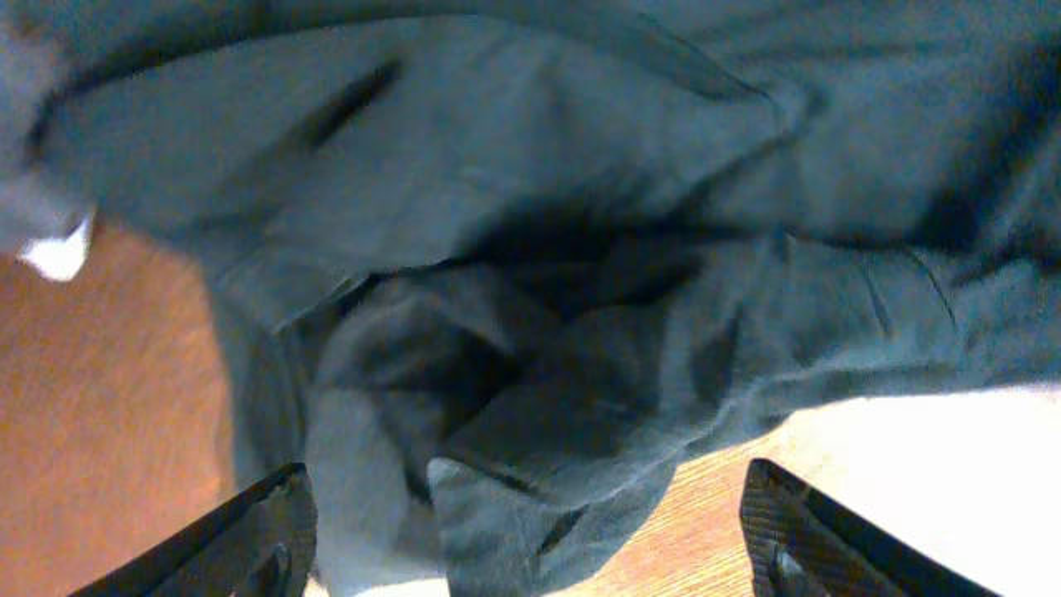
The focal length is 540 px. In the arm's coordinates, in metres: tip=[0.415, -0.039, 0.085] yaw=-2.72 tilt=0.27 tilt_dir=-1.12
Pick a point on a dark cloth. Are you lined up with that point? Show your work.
Dark cloth: at (569, 254)
Going straight down, the gripper lands at: (531, 345)
Offset right in the picture ≈ 0.011 m
Offset up in the picture ≈ 0.032 m
Picture right, in the arm's axes = (cos(yaw), sin(yaw)) = (cos(-2.72), sin(-2.72)) = (-0.912, -0.409)
Picture up, in the arm's axes = (-sin(yaw), cos(yaw)) = (0.409, -0.912)
Move = offset right × picture right + offset up × picture up = 0.011 × (-0.912, -0.409) + 0.032 × (0.409, -0.912) = (0.003, -0.034) m
New position = tip + move = (0.415, -0.039) + (0.003, -0.034) = (0.418, -0.073) m
Distance to move = √(0.003² + (-0.034)²) = 0.034 m
Lined up (within 0.02 m)? 0.034 ≥ 0.02, so no
